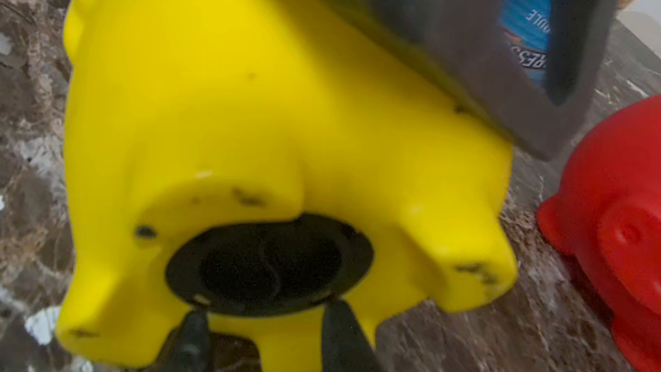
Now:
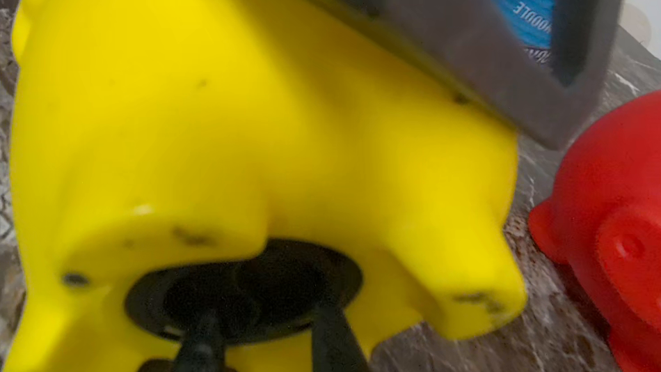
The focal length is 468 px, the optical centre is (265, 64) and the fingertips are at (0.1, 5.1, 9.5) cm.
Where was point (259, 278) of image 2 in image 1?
[282, 254]
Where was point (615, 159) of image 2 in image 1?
[617, 155]
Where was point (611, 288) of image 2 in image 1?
[610, 272]
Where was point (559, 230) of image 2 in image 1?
[564, 220]
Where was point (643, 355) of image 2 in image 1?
[640, 337]
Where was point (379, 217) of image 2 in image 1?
[393, 197]
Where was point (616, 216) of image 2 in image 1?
[616, 206]
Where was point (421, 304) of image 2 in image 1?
[424, 279]
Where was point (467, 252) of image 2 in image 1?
[467, 229]
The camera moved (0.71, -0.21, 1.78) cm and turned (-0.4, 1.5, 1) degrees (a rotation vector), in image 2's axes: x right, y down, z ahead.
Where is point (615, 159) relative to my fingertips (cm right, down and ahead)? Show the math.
Match in image 1: (617, 155)
Lens distortion: small
Corrected for the turn = (617, 155) rotated by (0.4, -1.5, -1) degrees = (599, 144)
Parallax in x = 599 - 615 = -16 px
Pixels from centre = 599 - 265 = 334 px
Depth = (focal length * move right - pixels from centre * move ahead) / parallax = (468 * 0.71 - 334 * 1.78) / (-16) = (332.28 - 594.52) / (-16) = -262.24 / (-16) = 16.4 cm
Right of the camera ~ 12.3 cm
Down from the camera ~ 3.1 cm
From the fingertips = (right, down, depth) - fingertips = (12.3, 3.1, 16.4) - (0.1, 5.1, 9.5) = (12.2, -2.0, 6.9) cm
Would closing now pinch that exact spot? no
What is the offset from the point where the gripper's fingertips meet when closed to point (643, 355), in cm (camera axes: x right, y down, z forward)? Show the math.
Match in image 1: (640, 337)
Lens distortion: small
Corrected for the turn = (640, 337) rotated by (0.4, -1.5, -1) degrees = (623, 321)
Parallax in y = 321 - 355 = -34 px
Pixels from centre = 321 - 64 = 257 px
Depth = (focal length * move down - pixels from centre * move ahead) / parallax = (468 * (-0.21) - 257 * 1.78) / (-34) = (-98.28 - 457.46) / (-34) = -555.74 / (-34) = 16.3 cm
Right of the camera ~ 13.2 cm
Down from the camera ~ 9.5 cm
From the fingertips = (right, down, depth) - fingertips = (13.2, 9.5, 16.3) - (0.1, 5.1, 9.5) = (13.1, 4.4, 6.8) cm
Would closing now pinch that exact spot? no
